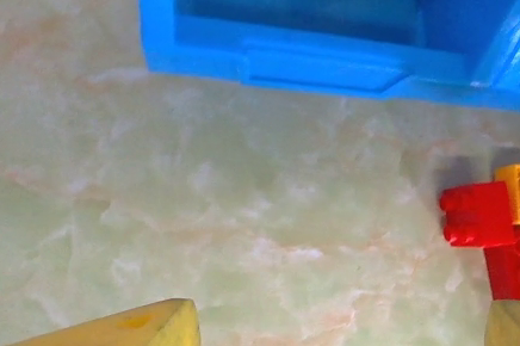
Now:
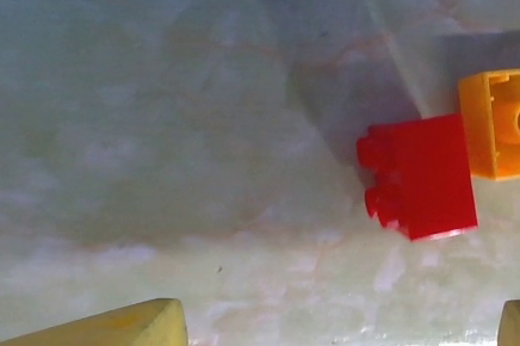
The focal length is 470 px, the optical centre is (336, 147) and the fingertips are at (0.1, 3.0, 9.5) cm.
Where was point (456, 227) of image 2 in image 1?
[502, 243]
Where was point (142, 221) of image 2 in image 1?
[316, 234]
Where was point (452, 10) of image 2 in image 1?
[487, 130]
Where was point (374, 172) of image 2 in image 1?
[450, 214]
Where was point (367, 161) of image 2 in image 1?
[446, 207]
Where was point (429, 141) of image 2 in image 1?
[486, 195]
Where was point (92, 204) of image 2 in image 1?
[289, 221]
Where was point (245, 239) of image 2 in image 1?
[373, 251]
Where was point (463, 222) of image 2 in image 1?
[506, 241]
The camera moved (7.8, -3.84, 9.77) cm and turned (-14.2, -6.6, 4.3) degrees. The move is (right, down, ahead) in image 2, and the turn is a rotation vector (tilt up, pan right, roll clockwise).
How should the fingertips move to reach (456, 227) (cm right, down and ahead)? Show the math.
Match in image 1: (502, 243)
Lens distortion: small
With the camera's turn undone = (502, 243) rotated by (14.2, 6.6, -4.3) degrees = (565, 112)
Parallax in y = 112 - 227 = -115 px
Pixels from centre = 112 - 147 = -35 px
Depth = (focal length * move down - pixels from centre * move ahead) / parallax = (470 * (-3.84) - (-35) * 9.77) / (-115) = (-1804.8 - (-341.95)) / (-115) = -1462.85 / (-115) = 12.7 cm
Right of the camera = (x - centre x) * depth / focal length = (456 - 336) * 12.7 / 470 = 3.2 cm
Down from the camera = (y - centre y) * depth / focal length = (227 - 147) * 12.7 / 470 = 2.2 cm
From the fingertips = (right, down, depth) - fingertips = (3.2, 2.2, 12.7) - (0.1, 3.0, 9.5) = (3.1, -0.8, 3.2) cm
Between the fingers? no
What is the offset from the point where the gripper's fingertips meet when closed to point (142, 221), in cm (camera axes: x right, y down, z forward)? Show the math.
Match in image 1: (316, 234)
Lens distortion: small
With the camera's turn undone = (316, 234) rotated by (14.2, 6.6, -4.3) degrees = (372, 116)
Parallax in x = 372 - 142 = 230 px
Pixels from centre = 372 - 336 = 36 px
Depth = (focal length * move right - pixels from centre * move ahead) / parallax = (470 * 7.8 - 36 * 9.77) / 230 = (3666 - 351.72) / 230 = 3314.28 / 230 = 14.4 cm
Right of the camera = (x - centre x) * depth / focal length = (142 - 336) * 14.4 / 470 = -5.9 cm
Down from the camera = (y - centre y) * depth / focal length = (221 - 147) * 14.4 / 470 = 2.3 cm
From the fingertips = (right, down, depth) - fingertips = (-5.9, 2.3, 14.4) - (0.1, 3.0, 9.5) = (-6.0, -0.7, 4.9) cm
Between the fingers? no
